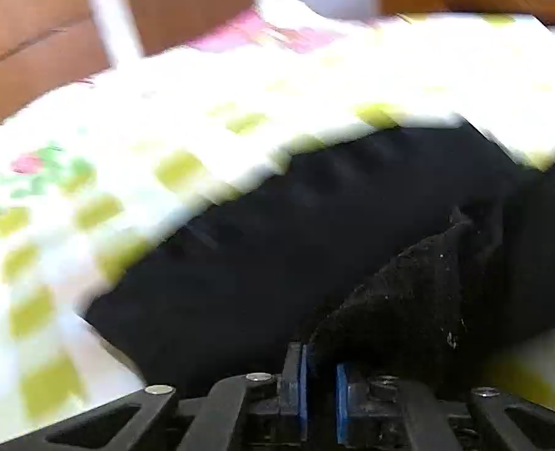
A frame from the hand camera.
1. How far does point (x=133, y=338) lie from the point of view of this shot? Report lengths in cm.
34.1 cm.
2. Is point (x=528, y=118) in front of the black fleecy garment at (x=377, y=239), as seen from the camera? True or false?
False.
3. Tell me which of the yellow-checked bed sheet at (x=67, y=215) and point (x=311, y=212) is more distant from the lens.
The yellow-checked bed sheet at (x=67, y=215).
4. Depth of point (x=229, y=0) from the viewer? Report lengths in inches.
115.4 in.
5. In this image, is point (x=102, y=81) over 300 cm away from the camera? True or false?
False.
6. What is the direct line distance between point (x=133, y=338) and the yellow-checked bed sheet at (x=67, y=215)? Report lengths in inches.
11.1 in.
